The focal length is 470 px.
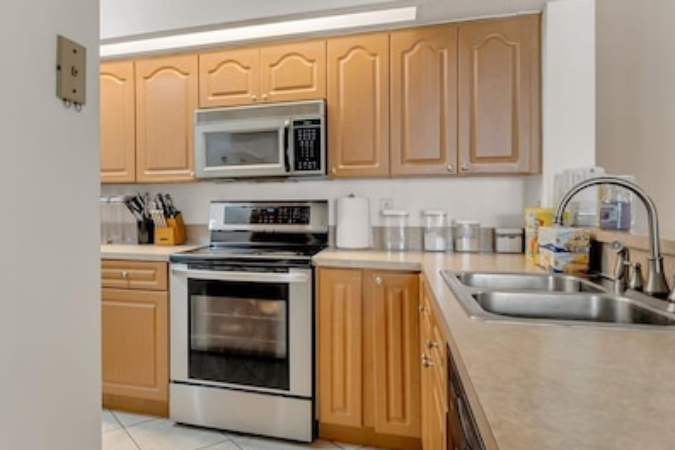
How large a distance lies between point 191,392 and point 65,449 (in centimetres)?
143

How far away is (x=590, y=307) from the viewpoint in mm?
1516

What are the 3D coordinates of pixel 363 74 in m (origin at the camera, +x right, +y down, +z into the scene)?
(0.12, -0.82, 2.56)

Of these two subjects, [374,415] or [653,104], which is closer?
[374,415]

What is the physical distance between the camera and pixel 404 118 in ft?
8.39

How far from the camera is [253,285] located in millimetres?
2319

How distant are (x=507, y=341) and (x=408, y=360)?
52.9 inches

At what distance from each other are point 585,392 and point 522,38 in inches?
85.5

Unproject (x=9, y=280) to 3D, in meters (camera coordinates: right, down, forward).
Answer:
(-0.64, 0.11, 0.82)

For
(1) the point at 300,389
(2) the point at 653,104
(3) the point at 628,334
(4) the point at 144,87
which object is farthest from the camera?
(2) the point at 653,104

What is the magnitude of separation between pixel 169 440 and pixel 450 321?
178cm

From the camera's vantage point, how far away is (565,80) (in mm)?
2430

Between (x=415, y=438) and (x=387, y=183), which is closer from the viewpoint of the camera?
(x=415, y=438)

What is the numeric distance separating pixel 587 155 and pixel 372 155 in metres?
0.99

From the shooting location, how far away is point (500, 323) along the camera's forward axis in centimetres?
111

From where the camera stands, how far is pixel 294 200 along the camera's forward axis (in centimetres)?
288

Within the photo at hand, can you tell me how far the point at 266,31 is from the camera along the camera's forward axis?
8.49 ft

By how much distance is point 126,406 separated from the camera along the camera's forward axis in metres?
2.52

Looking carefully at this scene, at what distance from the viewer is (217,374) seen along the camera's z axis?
2.35 meters

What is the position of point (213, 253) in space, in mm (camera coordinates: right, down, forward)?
(-691, 154, 2506)

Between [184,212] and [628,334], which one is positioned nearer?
[628,334]

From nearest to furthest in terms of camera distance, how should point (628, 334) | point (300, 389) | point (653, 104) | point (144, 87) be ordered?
point (628, 334) < point (300, 389) < point (144, 87) < point (653, 104)

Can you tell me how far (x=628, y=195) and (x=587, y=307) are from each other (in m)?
0.74
